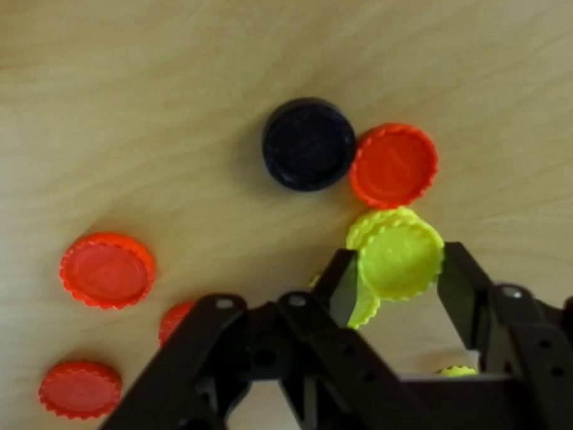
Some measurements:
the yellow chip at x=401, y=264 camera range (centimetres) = 17.1
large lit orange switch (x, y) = Not in this picture
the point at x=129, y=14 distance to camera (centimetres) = 13.5
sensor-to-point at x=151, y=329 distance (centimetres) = 20.1
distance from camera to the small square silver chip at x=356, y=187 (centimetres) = Not in this picture
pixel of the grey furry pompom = No grey furry pompom visible
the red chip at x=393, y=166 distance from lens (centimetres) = 16.6
